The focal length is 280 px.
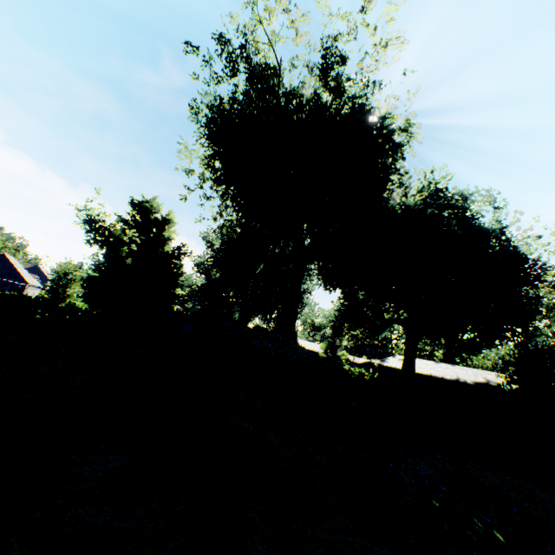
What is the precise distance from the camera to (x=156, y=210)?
52.4 meters

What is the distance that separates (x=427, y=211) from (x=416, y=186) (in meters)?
2.94

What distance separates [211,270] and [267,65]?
5022 centimetres

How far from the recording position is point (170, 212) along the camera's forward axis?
5416cm

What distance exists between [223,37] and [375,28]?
27.8 feet

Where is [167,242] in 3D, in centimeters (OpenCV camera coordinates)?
(-2171, -695, 5491)

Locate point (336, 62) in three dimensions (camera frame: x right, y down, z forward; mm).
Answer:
(3281, -12031, 15555)

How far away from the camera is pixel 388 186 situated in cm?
2909

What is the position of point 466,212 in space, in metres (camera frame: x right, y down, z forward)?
(17.35, -6.02, 25.53)

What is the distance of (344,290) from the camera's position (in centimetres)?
4341

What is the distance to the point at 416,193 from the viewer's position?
28.6 m

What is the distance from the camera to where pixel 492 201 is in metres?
30.1

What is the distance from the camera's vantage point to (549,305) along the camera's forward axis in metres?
31.9

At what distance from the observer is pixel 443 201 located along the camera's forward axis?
88.7ft

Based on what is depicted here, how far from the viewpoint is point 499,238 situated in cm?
2872
